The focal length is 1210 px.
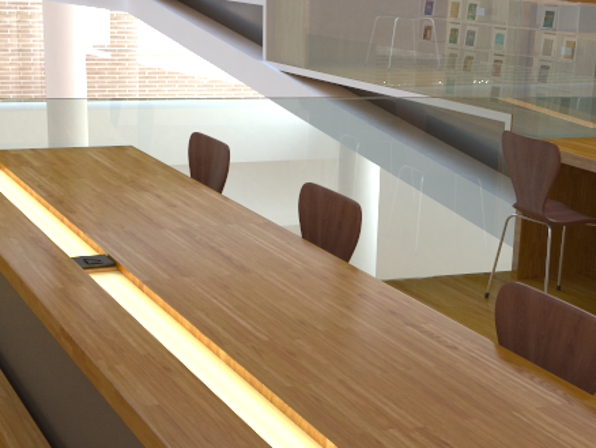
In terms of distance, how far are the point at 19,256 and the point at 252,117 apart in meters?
1.95

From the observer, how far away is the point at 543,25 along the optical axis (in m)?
6.09

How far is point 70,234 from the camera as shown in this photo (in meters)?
3.27

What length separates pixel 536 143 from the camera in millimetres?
4492

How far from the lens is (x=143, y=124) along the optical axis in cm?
463

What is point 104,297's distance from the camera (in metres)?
2.63

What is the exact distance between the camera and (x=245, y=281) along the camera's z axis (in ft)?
9.13

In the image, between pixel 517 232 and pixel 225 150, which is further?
pixel 517 232

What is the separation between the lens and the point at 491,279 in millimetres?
4858

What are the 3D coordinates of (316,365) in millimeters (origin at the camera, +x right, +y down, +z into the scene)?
(34, 261, 2218)

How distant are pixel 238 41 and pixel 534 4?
365 cm

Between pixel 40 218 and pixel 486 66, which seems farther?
pixel 486 66

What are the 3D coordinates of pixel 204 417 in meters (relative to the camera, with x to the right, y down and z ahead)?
(-0.15, 0.31, 1.96)

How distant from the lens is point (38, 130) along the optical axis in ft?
14.8

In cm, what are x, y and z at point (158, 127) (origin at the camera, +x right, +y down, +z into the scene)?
(-52, -36, 466)

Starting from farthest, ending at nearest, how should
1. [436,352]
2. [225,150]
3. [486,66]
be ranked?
[486,66] → [225,150] → [436,352]

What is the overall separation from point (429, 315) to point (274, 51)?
20.7ft

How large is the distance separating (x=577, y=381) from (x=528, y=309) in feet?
0.72

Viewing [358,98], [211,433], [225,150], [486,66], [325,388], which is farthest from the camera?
[486,66]

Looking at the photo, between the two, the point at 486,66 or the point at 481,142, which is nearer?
the point at 481,142

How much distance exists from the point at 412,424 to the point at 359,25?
5907mm

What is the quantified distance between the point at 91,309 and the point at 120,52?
535 inches

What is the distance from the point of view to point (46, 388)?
2.68m
